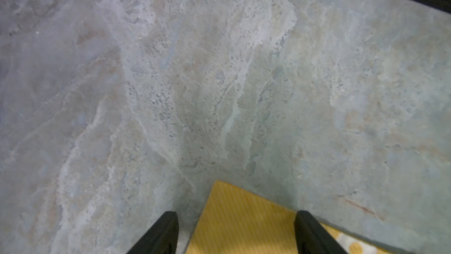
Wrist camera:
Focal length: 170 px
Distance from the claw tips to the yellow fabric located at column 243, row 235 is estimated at 1.1 cm.
